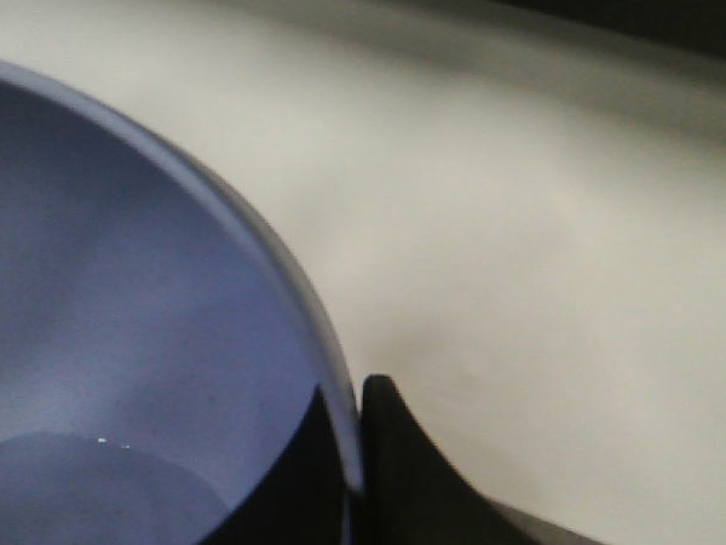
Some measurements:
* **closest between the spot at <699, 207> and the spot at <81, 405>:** spot at <81, 405>
